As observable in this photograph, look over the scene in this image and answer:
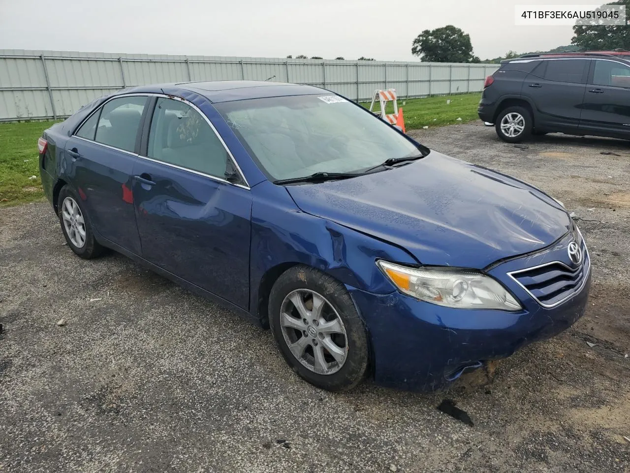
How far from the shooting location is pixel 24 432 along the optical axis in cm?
246

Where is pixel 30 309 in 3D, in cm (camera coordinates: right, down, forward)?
(-221, 56, 378)

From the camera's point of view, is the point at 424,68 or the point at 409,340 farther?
the point at 424,68

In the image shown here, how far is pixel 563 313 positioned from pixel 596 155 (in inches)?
310

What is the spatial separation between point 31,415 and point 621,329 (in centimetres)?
362

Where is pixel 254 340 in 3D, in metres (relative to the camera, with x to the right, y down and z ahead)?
(-0.40, 0.69, 3.25)

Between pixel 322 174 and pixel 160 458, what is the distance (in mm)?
1760

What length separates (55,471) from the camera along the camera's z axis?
221 cm

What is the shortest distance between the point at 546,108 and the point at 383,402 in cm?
897

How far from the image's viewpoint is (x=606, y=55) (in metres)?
9.33

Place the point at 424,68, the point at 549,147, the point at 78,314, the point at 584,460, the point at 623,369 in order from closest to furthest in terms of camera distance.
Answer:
the point at 584,460
the point at 623,369
the point at 78,314
the point at 549,147
the point at 424,68

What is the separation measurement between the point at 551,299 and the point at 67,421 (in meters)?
2.54

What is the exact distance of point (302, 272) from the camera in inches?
100

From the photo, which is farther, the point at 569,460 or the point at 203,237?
the point at 203,237

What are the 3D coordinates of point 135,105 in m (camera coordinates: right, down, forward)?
(-1.45, -1.06, 3.93)

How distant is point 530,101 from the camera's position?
9875 millimetres

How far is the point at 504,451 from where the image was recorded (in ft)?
7.38

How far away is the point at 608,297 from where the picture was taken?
12.0ft

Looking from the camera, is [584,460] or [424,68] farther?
[424,68]

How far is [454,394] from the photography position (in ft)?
8.66

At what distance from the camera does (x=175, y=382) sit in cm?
284

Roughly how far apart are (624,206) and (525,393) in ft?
14.4

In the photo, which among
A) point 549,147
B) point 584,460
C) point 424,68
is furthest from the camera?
point 424,68
